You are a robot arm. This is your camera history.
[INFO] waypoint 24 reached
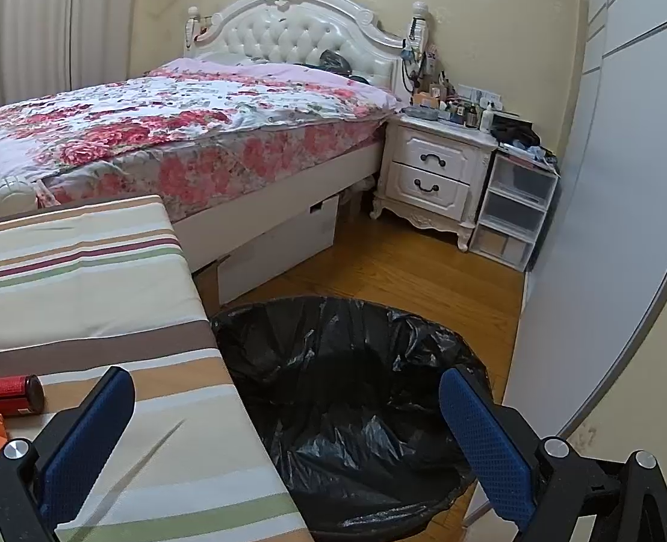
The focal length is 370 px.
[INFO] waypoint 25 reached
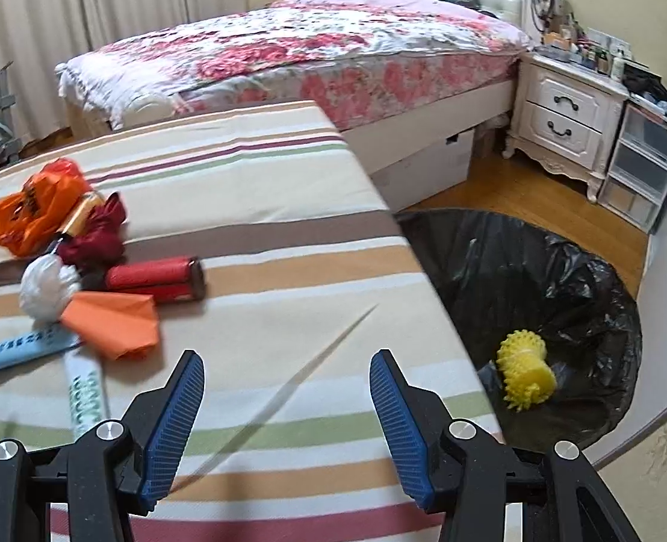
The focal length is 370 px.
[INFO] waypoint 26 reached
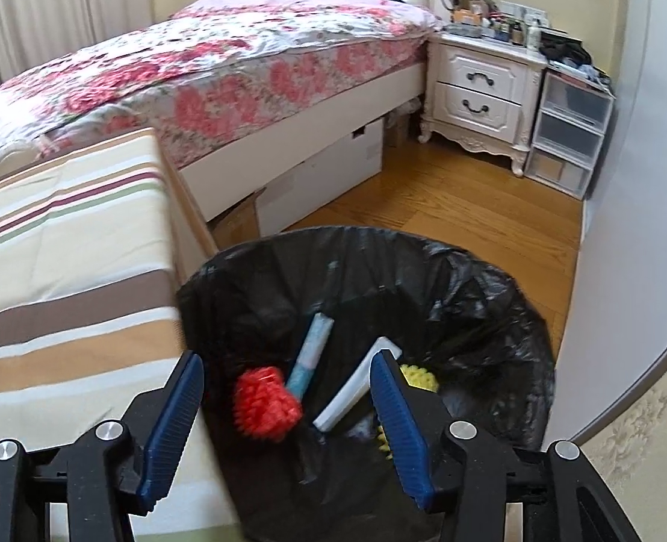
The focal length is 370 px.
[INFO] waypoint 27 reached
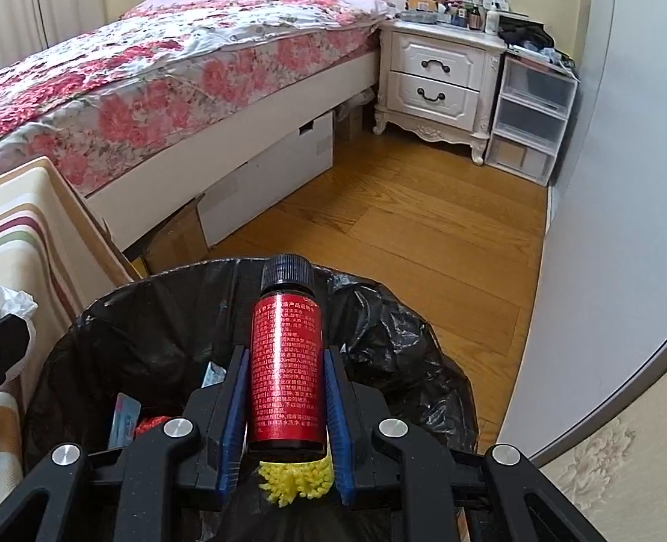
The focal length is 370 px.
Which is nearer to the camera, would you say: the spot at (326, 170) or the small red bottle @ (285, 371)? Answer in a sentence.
Comparing how far the spot at (326, 170) and the small red bottle @ (285, 371) are from the camera, the nearer is the small red bottle @ (285, 371).

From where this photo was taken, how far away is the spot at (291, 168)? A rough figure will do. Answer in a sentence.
In this image, the depth of the spot at (291, 168) is roughly 123 cm.

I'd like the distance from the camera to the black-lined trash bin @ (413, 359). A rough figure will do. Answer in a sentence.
The camera sees the black-lined trash bin @ (413, 359) at a depth of 21 cm.

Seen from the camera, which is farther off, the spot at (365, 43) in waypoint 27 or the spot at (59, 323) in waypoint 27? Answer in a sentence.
Given the spot at (365, 43) in waypoint 27 and the spot at (59, 323) in waypoint 27, the farther one from the lens is the spot at (365, 43) in waypoint 27.

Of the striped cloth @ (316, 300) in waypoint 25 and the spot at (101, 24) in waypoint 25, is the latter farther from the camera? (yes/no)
Yes

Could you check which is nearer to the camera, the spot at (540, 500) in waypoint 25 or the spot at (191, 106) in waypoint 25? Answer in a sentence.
When the spot at (540, 500) in waypoint 25 and the spot at (191, 106) in waypoint 25 are compared by distance to the camera, the closer is the spot at (540, 500) in waypoint 25.

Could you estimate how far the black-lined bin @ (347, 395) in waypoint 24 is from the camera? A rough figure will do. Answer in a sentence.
Seen from the camera, the black-lined bin @ (347, 395) in waypoint 24 lies at a depth of 38 cm.

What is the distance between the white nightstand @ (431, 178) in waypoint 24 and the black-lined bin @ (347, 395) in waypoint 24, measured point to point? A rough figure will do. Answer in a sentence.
In the real scene, the white nightstand @ (431, 178) in waypoint 24 and the black-lined bin @ (347, 395) in waypoint 24 are separated by 148 cm, point to point.

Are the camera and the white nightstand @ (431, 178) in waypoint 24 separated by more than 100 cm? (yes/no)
Yes

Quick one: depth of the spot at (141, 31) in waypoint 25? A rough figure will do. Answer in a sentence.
The depth of the spot at (141, 31) in waypoint 25 is 209 cm.

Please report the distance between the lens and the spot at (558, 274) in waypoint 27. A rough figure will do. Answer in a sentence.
The scene depth at the spot at (558, 274) in waypoint 27 is 81 cm.

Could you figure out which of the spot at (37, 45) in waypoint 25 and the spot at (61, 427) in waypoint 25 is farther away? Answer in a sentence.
Between the spot at (37, 45) in waypoint 25 and the spot at (61, 427) in waypoint 25, the more distant from the lens is the spot at (37, 45) in waypoint 25.

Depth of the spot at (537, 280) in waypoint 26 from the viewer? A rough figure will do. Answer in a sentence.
Along the camera's viewing axis, the spot at (537, 280) in waypoint 26 is 105 cm out.

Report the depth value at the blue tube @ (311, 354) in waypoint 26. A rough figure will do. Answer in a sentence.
The depth of the blue tube @ (311, 354) in waypoint 26 is 31 cm.

